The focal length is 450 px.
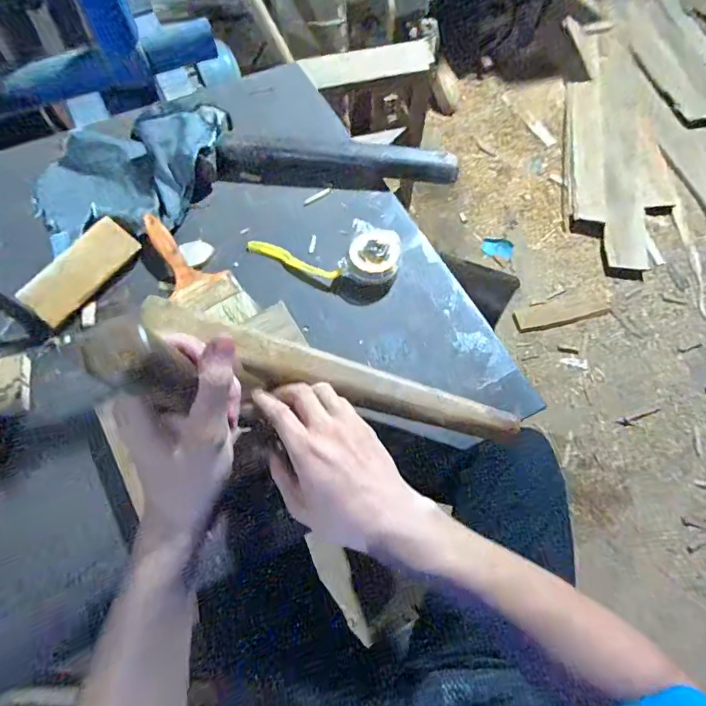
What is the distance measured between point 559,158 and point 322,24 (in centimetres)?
98.4

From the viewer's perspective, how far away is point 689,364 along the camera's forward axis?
129.5 centimetres

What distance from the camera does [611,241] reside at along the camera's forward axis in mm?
1429

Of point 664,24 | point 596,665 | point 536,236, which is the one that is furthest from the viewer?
point 664,24

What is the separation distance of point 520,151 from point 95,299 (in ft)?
5.298

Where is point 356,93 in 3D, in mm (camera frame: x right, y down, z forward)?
(11, -772, 1340)

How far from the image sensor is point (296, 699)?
0.354m

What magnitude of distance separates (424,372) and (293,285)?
0.180m

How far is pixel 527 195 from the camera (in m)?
1.575

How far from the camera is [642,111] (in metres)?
1.629

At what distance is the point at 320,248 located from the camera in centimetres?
53.8

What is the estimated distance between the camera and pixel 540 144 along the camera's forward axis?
1655mm

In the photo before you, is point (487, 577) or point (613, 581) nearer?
point (487, 577)

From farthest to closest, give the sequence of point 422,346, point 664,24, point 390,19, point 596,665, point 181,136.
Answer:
point 664,24 > point 390,19 > point 181,136 > point 422,346 > point 596,665

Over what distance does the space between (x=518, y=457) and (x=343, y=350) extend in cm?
20.6

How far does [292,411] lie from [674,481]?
118.9cm

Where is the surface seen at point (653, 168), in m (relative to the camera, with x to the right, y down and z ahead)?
(1.037, -0.638, 1.555)

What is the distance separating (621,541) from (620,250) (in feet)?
2.870

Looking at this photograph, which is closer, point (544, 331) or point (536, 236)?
point (544, 331)

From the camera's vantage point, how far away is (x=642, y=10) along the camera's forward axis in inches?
71.45

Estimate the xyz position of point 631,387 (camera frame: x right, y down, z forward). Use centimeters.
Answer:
(77.9, 9.5, 126.0)

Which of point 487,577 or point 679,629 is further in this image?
point 679,629

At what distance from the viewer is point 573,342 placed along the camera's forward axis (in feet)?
4.356
